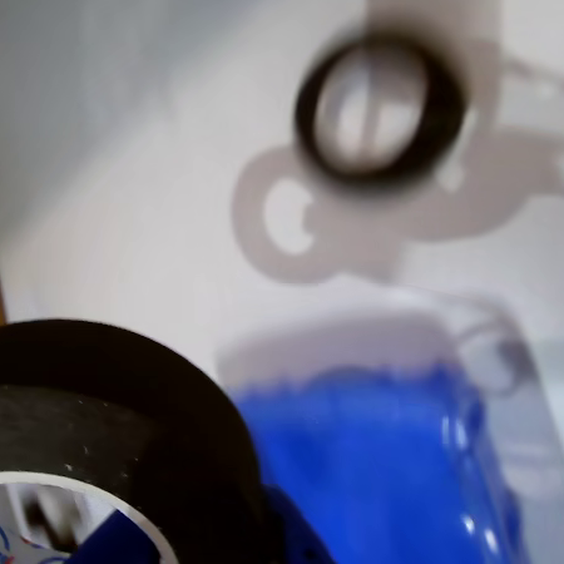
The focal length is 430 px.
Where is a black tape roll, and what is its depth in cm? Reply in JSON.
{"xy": [443, 109], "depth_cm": 19.4}
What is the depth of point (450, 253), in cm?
20.6
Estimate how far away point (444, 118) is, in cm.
19.5
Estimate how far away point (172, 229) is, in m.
0.324
